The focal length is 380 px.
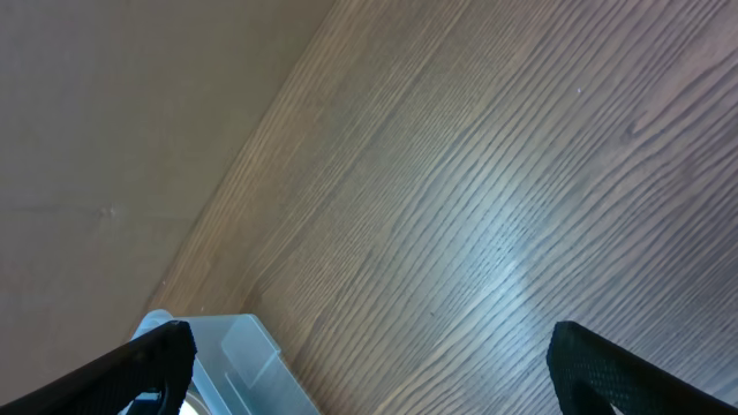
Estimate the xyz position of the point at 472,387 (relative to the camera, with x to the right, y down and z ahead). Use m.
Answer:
(0.103, 0.176, 0.360)

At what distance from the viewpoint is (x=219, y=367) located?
0.484m

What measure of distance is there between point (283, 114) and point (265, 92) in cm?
3.9

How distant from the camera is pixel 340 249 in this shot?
444mm

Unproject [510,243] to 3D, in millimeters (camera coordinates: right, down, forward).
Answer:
(137, 36, 355)

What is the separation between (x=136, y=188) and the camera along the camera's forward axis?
470 mm

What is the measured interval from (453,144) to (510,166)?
0.062m

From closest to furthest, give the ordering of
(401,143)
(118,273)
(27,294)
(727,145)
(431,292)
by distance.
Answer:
(727,145), (431,292), (401,143), (27,294), (118,273)

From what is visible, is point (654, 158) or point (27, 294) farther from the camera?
point (27, 294)

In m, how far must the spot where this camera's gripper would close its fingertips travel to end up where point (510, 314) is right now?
0.296

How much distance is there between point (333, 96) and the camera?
1.536ft

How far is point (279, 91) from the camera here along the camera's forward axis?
1.687ft

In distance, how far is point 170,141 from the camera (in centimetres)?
46.2

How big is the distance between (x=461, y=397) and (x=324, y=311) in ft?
0.579

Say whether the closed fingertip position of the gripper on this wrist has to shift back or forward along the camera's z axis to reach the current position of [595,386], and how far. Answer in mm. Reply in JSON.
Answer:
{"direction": "back", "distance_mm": 19}

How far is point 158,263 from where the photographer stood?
57.4 cm

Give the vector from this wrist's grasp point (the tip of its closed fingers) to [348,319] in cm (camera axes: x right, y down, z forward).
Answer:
(-1.9, 9.6, 33.6)

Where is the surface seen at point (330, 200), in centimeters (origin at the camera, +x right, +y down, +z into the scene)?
(-4.3, -0.7, 45.8)

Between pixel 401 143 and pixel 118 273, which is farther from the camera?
pixel 118 273

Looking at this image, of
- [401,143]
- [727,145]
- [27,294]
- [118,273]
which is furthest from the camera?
[118,273]

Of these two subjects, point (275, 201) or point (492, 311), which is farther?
point (275, 201)

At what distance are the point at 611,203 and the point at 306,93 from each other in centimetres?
36.6

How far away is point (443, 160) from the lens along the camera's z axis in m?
0.394

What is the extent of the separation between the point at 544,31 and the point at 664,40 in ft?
0.314

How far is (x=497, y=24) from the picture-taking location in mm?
378

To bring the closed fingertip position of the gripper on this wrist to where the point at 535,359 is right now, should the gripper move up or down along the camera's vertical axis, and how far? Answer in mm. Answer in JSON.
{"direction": "down", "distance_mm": 104}

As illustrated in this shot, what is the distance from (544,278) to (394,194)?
0.171 m
